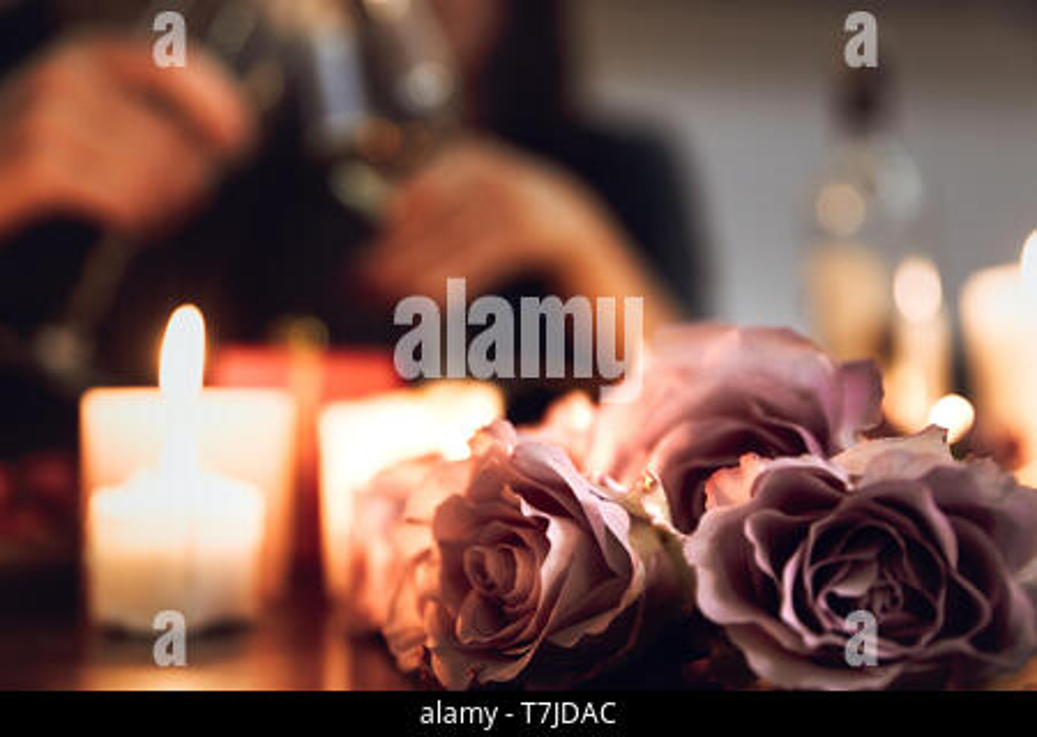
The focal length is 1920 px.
(1) Is the rose bloom at <528, 574> less than 30cm out from the lens?
Solution: no
(2) How far into the scene is the pink rose at <729, 408>, counting from the camera (cm)? Reply in plain English.
Solution: It's about 43.5cm away.
(3) From the pink rose at <729, 408>, how far is the rose bloom at <528, 574> (cm)? Reply in plain English.
Solution: roughly 6.0cm
(4) Order point <722, 512> and point <233, 622> by distance to the camera: which is closest? Reply in plain English.
Solution: Point <722, 512>, by the look of it.
(5) What's the camera's distance to point <595, 593> (cm)? Reply in plain English.
Solution: Its depth is about 41.5cm.
(6) Checking: how far is point <233, 622> from point <722, 512> (cm)? Reply in plain English.
Solution: They're about 16.2cm apart.
